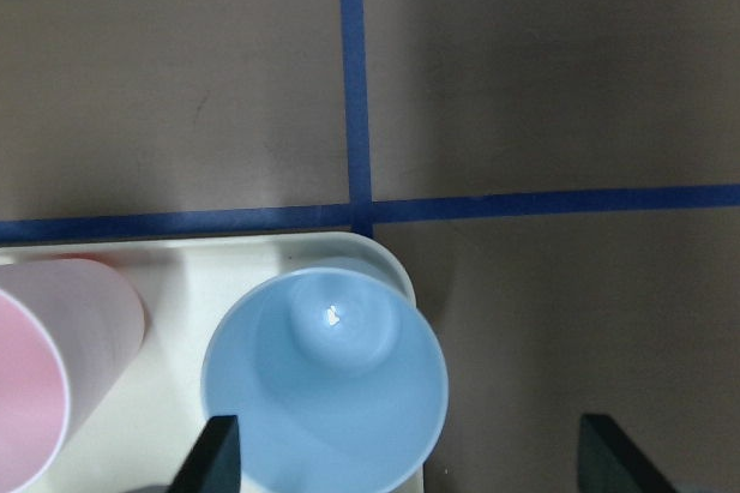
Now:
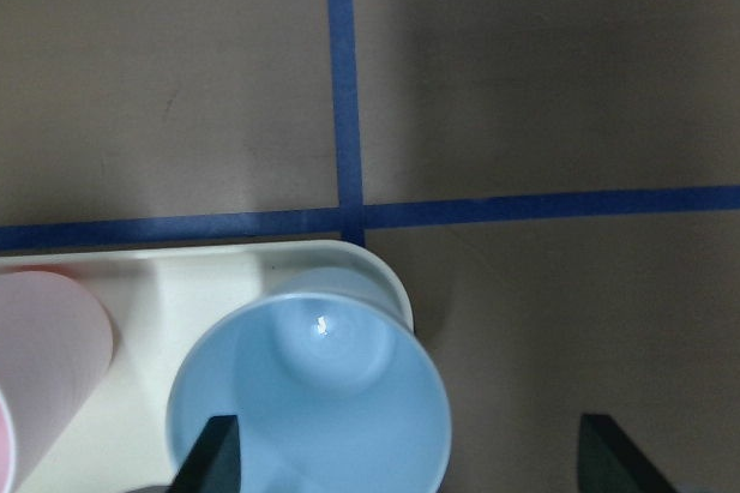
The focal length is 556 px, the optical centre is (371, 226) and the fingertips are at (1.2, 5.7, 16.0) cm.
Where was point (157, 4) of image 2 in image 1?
[189, 21]
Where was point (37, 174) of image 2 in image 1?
[79, 172]
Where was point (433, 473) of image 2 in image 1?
[432, 435]
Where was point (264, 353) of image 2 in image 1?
[282, 334]
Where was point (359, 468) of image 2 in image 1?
[366, 436]
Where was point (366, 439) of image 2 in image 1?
[373, 412]
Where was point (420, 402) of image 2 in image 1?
[422, 378]
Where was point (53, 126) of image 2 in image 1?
[94, 129]
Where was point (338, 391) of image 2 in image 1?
[349, 370]
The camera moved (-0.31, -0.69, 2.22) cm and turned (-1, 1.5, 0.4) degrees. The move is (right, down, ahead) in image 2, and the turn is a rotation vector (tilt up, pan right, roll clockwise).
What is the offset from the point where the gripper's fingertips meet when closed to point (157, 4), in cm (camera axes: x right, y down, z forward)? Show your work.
Same point in image 1: (189, 21)
Lens distortion: small
With the camera's turn undone = (189, 21) rotated by (1, -1.5, -0.4) degrees = (170, 9)
Shift in x = 170 - 157 = 13 px
Pixels from centre = 170 - 371 = -201 px
Depth = (focal length * move right - pixels from centre * move ahead) / shift = (556 * (-0.31) - (-201) * 2.22) / 13 = (-172.36 - (-446.22)) / 13 = 273.86 / 13 = 21.1 cm
Right of the camera = (x - centre x) * depth / focal length = (157 - 371) * 21.1 / 556 = -8.1 cm
Down from the camera = (y - centre y) * depth / focal length = (4 - 226) * 21.1 / 556 = -8.4 cm
From the fingertips = (right, down, depth) - fingertips = (-8.1, -8.4, 21.1) - (1.2, 5.7, 16.0) = (-9.3, -14.1, 5.1) cm
Between the fingers? no
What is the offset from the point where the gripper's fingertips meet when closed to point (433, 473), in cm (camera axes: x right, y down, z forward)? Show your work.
Same point in image 1: (432, 435)
Lens distortion: small
With the camera's turn undone = (432, 435) rotated by (1, -1.5, -0.4) degrees = (418, 423)
Shift in y = 423 - 473 = -50 px
Pixels from centre = 423 - 226 = 197 px
Depth = (focal length * move down - pixels from centre * move ahead) / shift = (556 * (-0.69) - 197 * 2.22) / (-50) = (-383.64 - 437.34) / (-50) = -820.98 / (-50) = 16.4 cm
Right of the camera = (x - centre x) * depth / focal length = (433 - 371) * 16.4 / 556 = 1.8 cm
Down from the camera = (y - centre y) * depth / focal length = (473 - 226) * 16.4 / 556 = 7.3 cm
From the fingertips = (right, down, depth) - fingertips = (1.8, 7.3, 16.4) - (1.2, 5.7, 16.0) = (0.6, 1.6, 0.4) cm
Between the fingers? maybe
